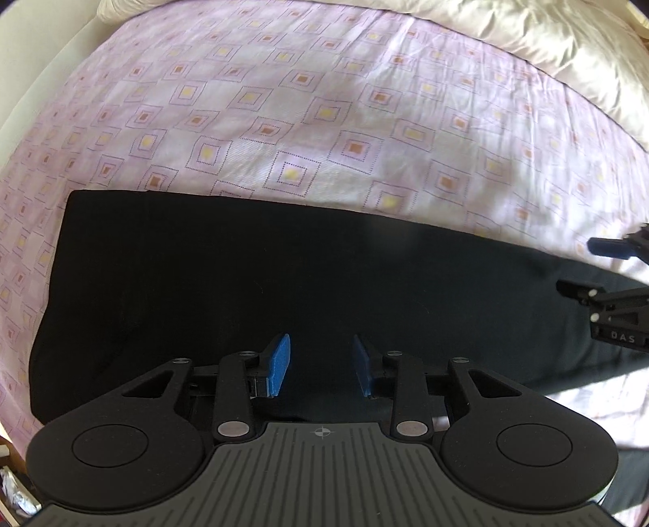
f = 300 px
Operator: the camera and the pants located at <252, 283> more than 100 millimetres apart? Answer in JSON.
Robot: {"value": true}
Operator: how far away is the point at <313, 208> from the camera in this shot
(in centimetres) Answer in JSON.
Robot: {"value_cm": 24.5}
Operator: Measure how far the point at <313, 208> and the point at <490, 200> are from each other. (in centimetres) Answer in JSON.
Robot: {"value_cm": 16.6}
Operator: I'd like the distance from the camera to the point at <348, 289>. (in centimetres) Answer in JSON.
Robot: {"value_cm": 22.8}
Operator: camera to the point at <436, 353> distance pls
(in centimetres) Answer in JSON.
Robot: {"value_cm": 21.5}
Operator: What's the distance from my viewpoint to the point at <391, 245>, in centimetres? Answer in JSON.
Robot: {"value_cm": 23.6}
